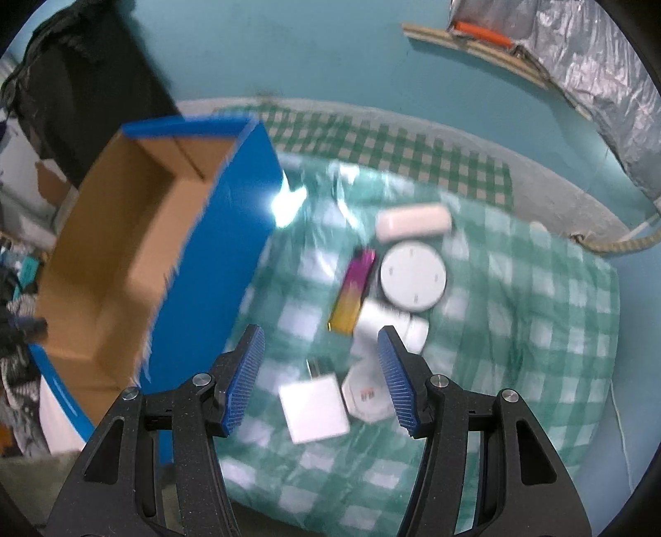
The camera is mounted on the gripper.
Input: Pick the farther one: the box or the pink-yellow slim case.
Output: The pink-yellow slim case
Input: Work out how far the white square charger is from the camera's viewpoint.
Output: 7.0 inches
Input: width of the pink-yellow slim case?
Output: 0.9 inches
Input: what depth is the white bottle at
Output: 7.5 inches
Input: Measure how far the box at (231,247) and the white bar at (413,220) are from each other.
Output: 6.1 inches
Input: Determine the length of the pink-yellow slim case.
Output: 3.2 inches
